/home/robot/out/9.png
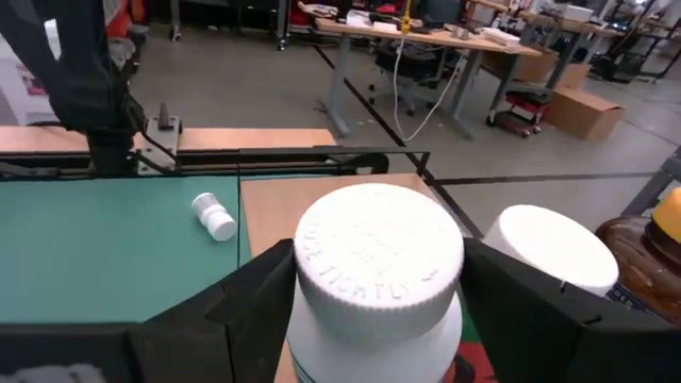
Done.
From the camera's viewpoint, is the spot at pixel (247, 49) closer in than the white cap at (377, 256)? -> No.
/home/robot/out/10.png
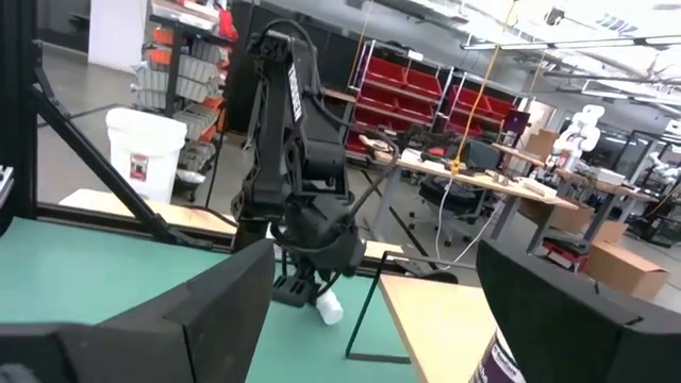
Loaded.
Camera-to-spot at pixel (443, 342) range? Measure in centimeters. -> 35.2 centimeters.
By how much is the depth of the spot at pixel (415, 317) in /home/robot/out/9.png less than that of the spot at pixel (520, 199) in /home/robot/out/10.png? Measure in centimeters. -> 308.7 centimeters.
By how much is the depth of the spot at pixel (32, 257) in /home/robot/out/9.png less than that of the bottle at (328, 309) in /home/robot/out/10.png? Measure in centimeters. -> 15.9 centimeters.
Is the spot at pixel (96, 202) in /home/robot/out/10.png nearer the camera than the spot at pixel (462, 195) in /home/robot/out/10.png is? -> Yes.
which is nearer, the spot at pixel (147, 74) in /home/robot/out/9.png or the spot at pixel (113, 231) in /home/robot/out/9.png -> The spot at pixel (113, 231) in /home/robot/out/9.png.
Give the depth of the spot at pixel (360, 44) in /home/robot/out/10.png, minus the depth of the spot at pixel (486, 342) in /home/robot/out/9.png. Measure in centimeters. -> 413.8 centimeters.
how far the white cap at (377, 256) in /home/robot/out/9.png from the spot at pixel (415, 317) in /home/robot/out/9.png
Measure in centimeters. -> 1.9 centimeters.
